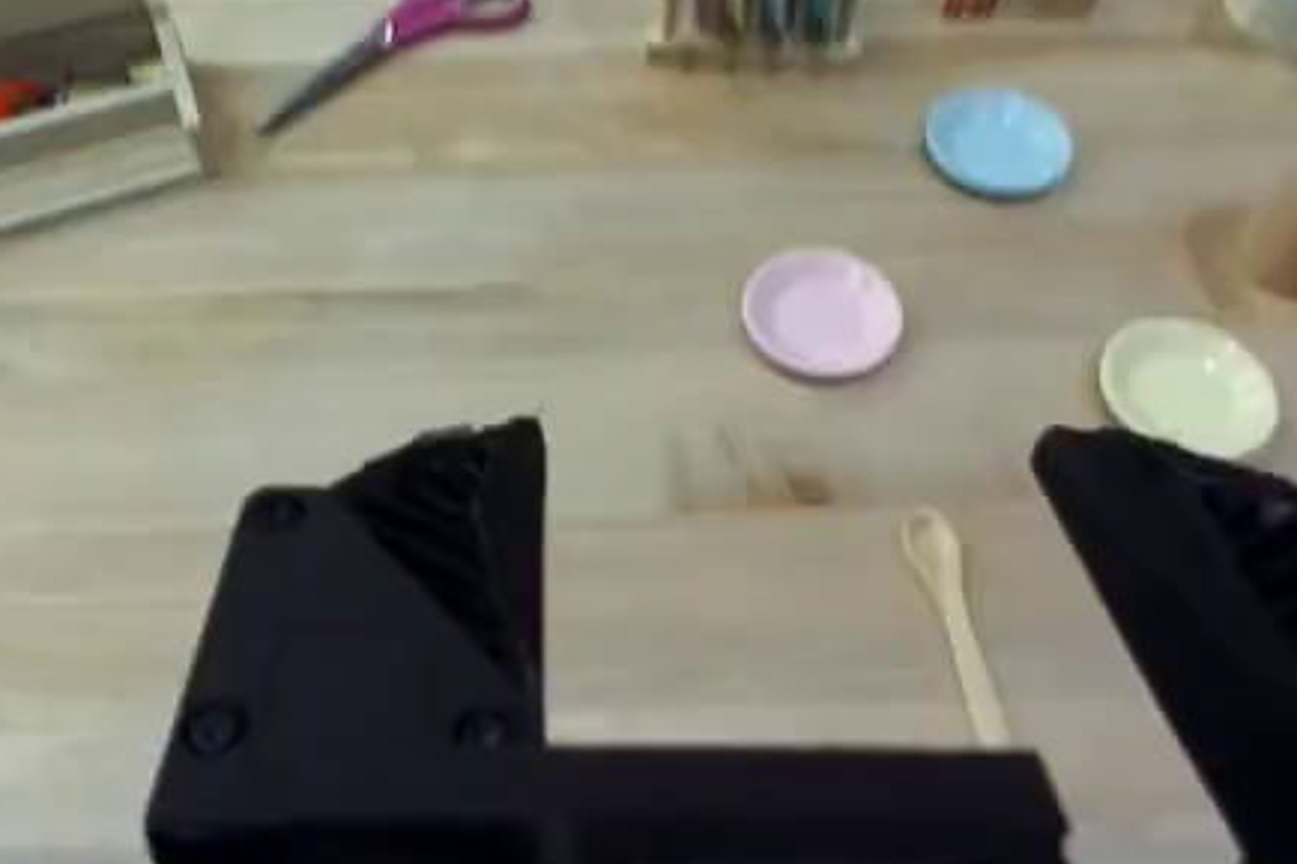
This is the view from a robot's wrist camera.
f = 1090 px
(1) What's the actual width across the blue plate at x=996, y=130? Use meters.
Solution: 0.078 meters
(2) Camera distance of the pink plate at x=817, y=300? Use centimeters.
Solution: 55.7 centimeters
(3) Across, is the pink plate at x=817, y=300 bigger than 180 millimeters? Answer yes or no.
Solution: no
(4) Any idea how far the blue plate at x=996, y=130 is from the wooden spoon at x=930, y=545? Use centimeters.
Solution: 26.6 centimeters
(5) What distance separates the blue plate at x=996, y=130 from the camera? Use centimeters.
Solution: 61.8 centimeters
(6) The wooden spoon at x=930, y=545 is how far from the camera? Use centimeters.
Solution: 48.7 centimeters
